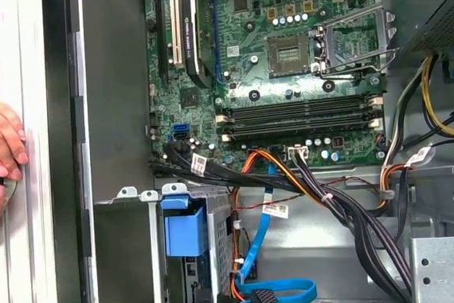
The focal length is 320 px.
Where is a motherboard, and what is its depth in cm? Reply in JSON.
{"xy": [272, 68], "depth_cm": 33.1}
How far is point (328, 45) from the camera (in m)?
0.312
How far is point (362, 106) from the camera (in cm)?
30.3
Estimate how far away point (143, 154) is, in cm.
33.5
